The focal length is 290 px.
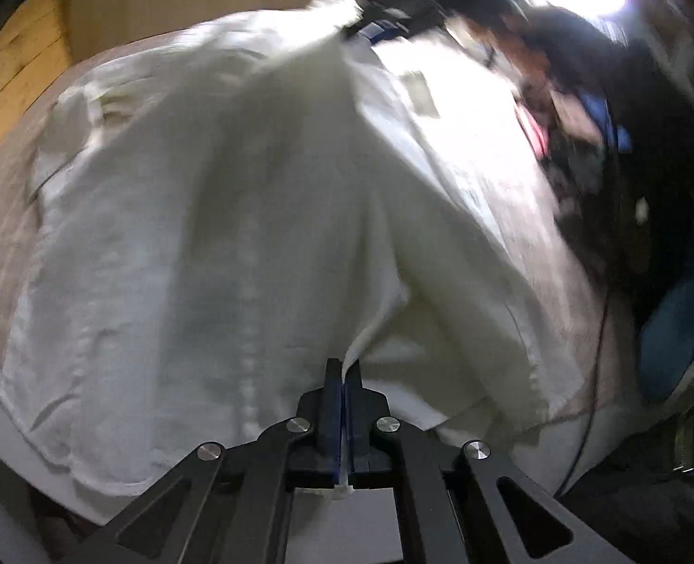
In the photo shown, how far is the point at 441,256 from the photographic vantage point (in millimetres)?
127

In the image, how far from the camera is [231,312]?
12.4cm

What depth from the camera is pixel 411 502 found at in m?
0.045

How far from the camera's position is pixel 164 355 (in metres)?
0.110

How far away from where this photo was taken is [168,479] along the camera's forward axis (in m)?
0.047

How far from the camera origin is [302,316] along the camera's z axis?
0.408 ft

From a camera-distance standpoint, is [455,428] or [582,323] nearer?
[455,428]

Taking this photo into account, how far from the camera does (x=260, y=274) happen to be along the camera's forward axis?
13.0cm

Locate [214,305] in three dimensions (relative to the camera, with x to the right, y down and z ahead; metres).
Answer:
(-0.062, 0.011, 0.123)

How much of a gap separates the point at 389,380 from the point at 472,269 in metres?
0.064

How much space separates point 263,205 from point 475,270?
0.355 ft

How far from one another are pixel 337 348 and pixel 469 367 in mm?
68

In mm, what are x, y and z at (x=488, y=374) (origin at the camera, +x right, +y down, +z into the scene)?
(71, 46, 126)

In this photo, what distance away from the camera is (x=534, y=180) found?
22.1 cm

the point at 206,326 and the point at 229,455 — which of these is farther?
the point at 206,326

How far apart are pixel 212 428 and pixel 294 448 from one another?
0.061m

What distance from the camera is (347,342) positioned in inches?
4.71

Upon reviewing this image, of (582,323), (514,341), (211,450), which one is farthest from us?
(582,323)

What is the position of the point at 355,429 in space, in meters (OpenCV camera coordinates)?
(0.002, 0.042, 0.074)

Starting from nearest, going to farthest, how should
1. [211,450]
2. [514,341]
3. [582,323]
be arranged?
[211,450]
[514,341]
[582,323]

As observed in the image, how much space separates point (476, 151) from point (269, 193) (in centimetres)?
18.4

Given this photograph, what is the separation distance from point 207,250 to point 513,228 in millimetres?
203
